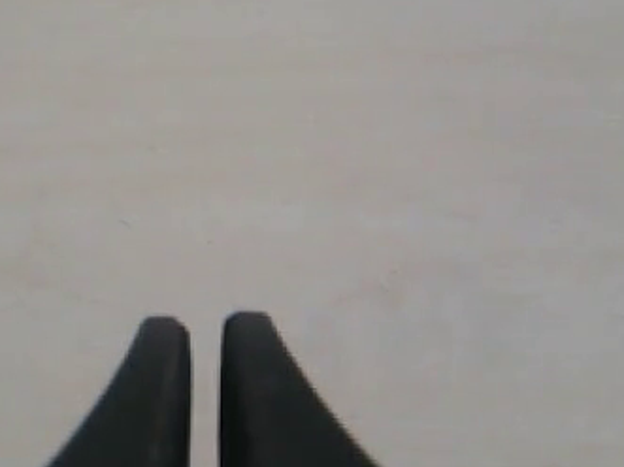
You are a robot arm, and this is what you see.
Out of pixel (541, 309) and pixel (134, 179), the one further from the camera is pixel (134, 179).
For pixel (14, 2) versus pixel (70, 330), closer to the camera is pixel (70, 330).
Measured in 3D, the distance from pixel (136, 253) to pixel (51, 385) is 7cm.
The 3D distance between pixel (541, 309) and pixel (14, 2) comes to 36cm.
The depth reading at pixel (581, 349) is 33cm.
